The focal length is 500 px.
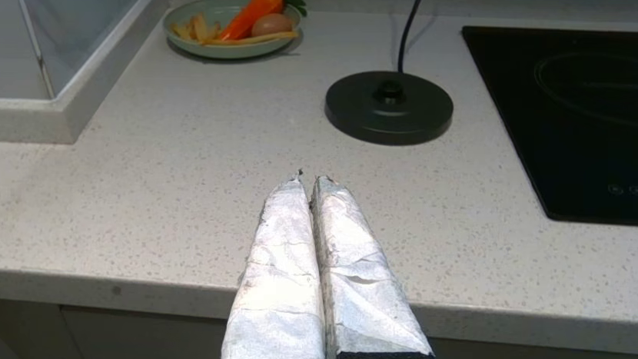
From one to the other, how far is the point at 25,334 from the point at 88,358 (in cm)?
6.3

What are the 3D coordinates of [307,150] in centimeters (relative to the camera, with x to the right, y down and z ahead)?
(-1.4, -3.0, 53.0)

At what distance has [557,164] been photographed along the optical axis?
1.718ft

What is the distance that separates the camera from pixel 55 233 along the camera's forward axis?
412mm

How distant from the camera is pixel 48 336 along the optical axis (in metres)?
0.44

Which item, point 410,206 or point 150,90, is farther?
point 150,90

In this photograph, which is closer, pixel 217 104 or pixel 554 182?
pixel 554 182

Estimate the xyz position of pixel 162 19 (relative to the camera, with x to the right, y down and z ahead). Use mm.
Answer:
(-230, -233, 732)

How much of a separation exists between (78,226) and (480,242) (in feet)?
1.14

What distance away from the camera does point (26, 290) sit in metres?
0.39

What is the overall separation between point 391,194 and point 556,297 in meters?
0.16

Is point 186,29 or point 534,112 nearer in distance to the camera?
point 534,112

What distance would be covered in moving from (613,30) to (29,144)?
32.10 inches

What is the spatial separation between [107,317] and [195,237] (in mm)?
104

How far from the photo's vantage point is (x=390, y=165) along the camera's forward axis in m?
0.52

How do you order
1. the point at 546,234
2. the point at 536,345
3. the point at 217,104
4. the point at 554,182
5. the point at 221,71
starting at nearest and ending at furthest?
the point at 536,345, the point at 546,234, the point at 554,182, the point at 217,104, the point at 221,71

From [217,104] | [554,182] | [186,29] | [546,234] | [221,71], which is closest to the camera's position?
[546,234]

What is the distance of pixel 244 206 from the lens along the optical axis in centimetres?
45.4

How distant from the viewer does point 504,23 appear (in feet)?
2.69

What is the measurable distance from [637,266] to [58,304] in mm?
478

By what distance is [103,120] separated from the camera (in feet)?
1.82

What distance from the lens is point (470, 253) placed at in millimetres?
424

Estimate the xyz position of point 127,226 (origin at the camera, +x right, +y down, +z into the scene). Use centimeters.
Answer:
(-16.9, 4.1, 42.4)
